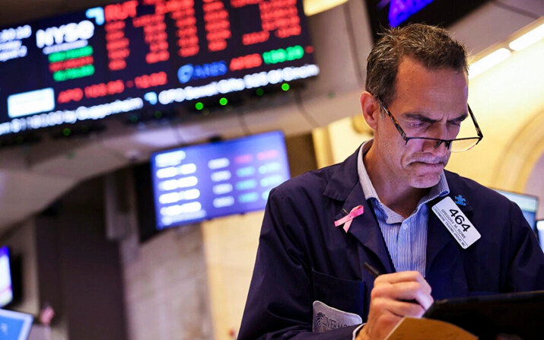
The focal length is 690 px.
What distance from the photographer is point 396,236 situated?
1.67 m

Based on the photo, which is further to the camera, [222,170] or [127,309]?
[127,309]

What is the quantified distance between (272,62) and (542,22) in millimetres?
1763

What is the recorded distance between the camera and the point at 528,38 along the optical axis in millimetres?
4305

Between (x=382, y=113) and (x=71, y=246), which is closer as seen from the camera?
(x=382, y=113)

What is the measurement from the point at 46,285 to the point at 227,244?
2427mm

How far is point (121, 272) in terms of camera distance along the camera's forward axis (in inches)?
288

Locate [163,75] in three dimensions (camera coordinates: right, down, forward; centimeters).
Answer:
(-78, -68, 495)

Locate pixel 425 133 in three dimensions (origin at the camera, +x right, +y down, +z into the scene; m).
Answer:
(0.36, -0.09, 1.63)

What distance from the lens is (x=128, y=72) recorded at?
197 inches

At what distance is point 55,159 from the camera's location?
5594mm

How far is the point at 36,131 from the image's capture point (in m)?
5.06

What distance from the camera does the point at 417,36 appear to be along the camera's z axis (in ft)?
5.47

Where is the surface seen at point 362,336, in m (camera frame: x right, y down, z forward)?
(0.18, 0.33, 1.36)

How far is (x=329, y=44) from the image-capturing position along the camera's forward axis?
5.14 meters

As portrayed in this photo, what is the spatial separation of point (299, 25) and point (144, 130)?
4.83ft

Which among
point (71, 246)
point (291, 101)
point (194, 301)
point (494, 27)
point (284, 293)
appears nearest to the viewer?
point (284, 293)

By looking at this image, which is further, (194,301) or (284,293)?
(194,301)

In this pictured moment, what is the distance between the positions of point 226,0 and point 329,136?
164 centimetres

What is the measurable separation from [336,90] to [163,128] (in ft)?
4.49

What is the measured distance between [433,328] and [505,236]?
583 mm

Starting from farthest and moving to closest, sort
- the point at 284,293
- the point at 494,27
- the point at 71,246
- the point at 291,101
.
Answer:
the point at 71,246 > the point at 291,101 > the point at 494,27 > the point at 284,293

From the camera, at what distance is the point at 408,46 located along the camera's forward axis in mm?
1643
